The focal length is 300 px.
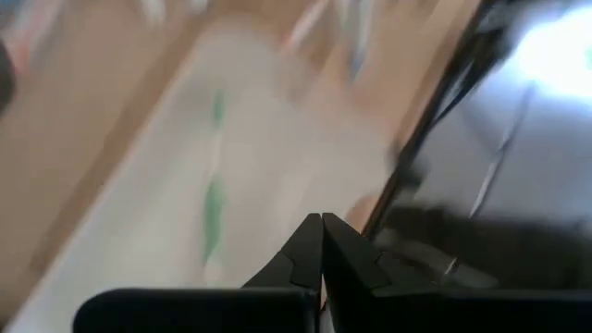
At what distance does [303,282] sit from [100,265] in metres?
0.19

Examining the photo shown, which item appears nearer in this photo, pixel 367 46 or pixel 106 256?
pixel 106 256

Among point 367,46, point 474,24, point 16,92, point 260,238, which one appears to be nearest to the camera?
point 16,92

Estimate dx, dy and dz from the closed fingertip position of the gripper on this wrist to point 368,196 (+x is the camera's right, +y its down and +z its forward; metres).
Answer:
(0.061, 0.008, 0.193)

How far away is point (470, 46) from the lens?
359 mm

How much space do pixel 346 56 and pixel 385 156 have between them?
0.353ft

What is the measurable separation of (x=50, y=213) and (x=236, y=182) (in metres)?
0.12

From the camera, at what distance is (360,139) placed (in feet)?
0.96

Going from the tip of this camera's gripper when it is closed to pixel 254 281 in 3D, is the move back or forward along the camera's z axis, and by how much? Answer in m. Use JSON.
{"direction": "back", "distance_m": 0.050}

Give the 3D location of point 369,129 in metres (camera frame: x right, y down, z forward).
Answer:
(0.072, -0.040, 0.300)

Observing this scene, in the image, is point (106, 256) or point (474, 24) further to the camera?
point (474, 24)

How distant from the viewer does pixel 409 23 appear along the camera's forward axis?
0.32 m

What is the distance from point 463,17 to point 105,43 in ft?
1.29

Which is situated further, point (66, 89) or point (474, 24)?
point (474, 24)

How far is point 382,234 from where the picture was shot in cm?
31.4

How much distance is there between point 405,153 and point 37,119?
0.31 meters

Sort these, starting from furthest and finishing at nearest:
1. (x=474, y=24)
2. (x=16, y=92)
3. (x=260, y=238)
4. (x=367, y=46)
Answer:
1. (x=474, y=24)
2. (x=367, y=46)
3. (x=260, y=238)
4. (x=16, y=92)

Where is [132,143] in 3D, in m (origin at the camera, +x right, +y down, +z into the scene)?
(-0.109, -0.017, 0.197)

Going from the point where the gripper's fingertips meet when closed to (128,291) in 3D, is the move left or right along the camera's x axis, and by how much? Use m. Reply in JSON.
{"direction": "left", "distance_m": 0.030}

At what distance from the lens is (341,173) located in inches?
11.19

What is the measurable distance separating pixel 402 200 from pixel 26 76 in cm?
32.5

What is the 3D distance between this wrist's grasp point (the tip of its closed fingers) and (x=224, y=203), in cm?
13.6

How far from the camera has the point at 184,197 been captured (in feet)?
0.70

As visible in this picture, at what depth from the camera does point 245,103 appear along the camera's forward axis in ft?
0.77

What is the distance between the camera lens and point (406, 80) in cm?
32.4

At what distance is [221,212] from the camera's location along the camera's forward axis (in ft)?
0.74

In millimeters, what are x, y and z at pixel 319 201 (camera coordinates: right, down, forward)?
(20, 29, 273)
